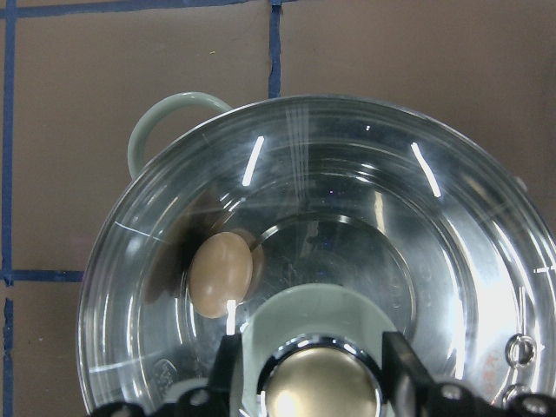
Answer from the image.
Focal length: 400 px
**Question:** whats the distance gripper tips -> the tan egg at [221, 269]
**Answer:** Approximately 11.6 centimeters

